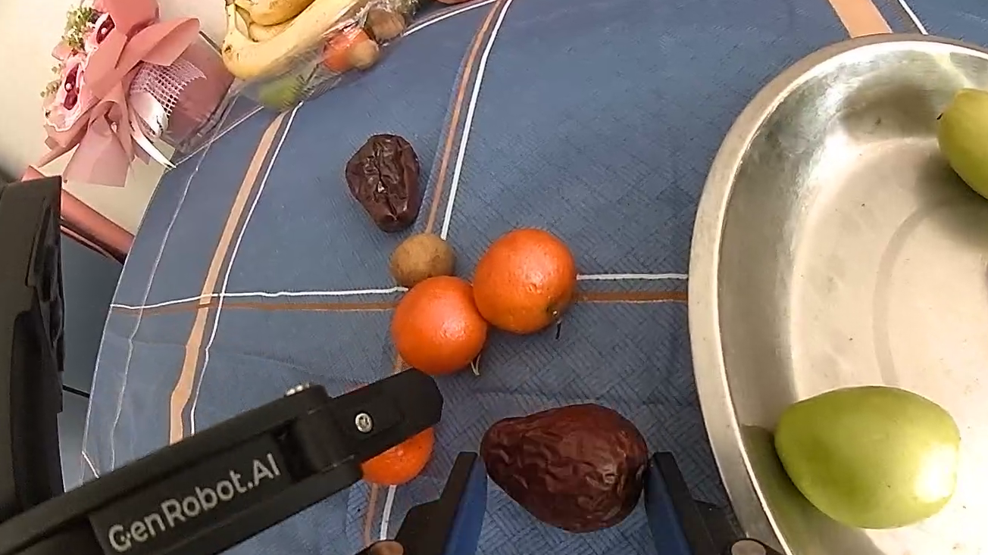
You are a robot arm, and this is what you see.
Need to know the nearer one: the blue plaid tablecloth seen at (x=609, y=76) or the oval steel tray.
oval steel tray
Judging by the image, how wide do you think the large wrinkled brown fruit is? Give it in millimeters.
39
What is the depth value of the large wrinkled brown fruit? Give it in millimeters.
106
